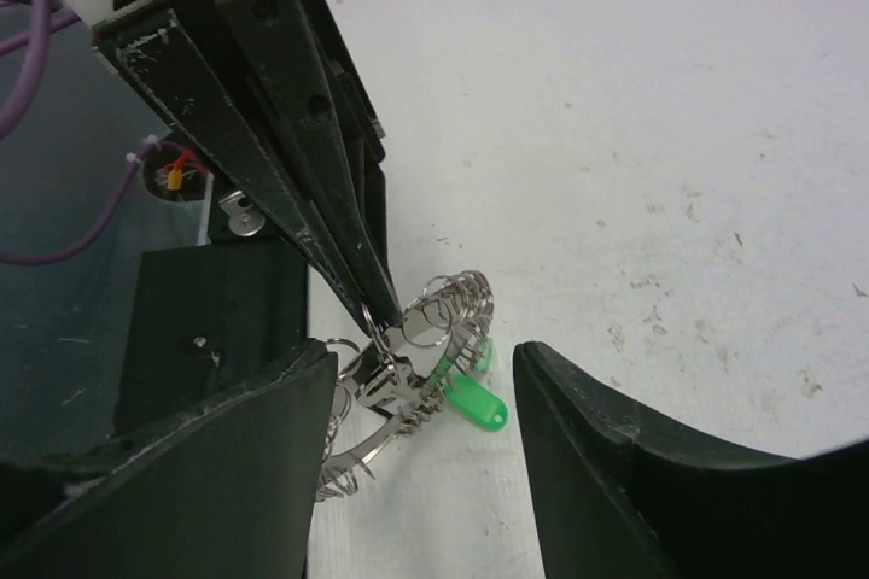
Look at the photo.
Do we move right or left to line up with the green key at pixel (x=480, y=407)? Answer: Right
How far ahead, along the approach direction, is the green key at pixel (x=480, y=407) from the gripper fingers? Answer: 8.1 cm
